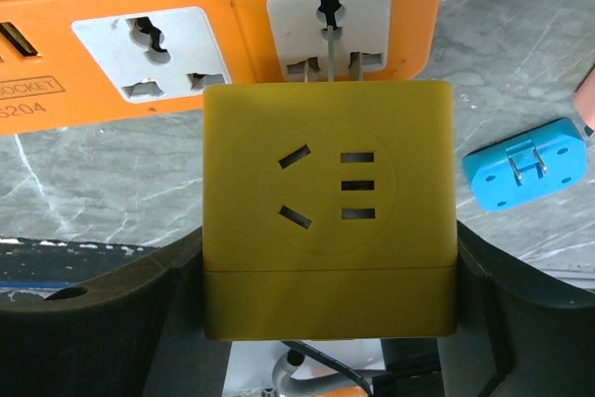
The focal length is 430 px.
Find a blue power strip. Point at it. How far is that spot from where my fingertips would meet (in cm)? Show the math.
Where the fingertips would meet: pixel (339, 213), depth ≈ 14.9 cm
Blue power strip: pixel (529, 166), depth ≈ 23.8 cm
Forward = object depth - fingertip depth = 23.8 - 14.9 = 8.9 cm
Right of the fingertips ≈ 10.1 cm
Down from the fingertips ≈ -1.5 cm
Distance = √(forward² + right² + down²) = √(8.9² + 10.1² + (-1.5)²) = 13.5 cm
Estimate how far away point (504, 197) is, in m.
0.261
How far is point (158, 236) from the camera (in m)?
0.267
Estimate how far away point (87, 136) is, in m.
0.188
